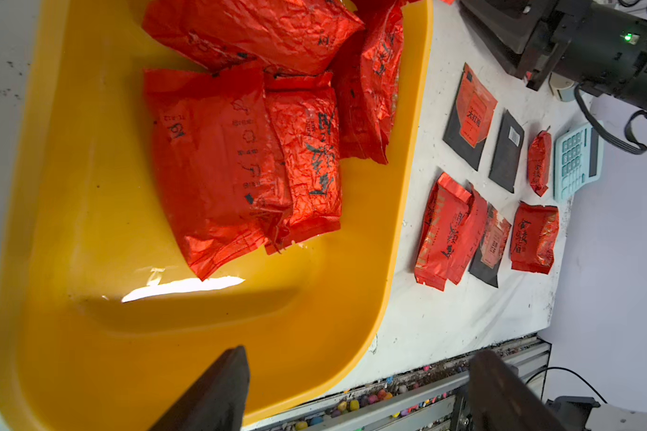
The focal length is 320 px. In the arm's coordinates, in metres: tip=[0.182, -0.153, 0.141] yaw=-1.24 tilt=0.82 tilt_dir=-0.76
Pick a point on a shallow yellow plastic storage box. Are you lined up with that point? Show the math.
Shallow yellow plastic storage box: pixel (93, 359)
Going straight down, the gripper lands at: (225, 268)
Gap right in the picture: about -0.058 m
Gap up in the picture: about -0.024 m
Picture right, in the arm's axes = (cos(yaw), sin(yaw)) = (cos(-1.24), sin(-1.24)) = (0.325, -0.946)
Picture up, in the arm's axes = (-sin(yaw), cos(yaw)) = (0.946, 0.325)
Move = gap right * picture right + gap up * picture up = -0.058 * (0.325, -0.946) + (-0.024) * (0.946, 0.325) = (-0.042, 0.047) m
Target = tip + move = (0.182, -0.153) + (-0.042, 0.047) = (0.140, -0.106) m
Length of the move = sqrt((-0.042)^2 + 0.047^2) = 0.063 m
Lined up (within 0.02 m)? 0.063 >= 0.02, so no
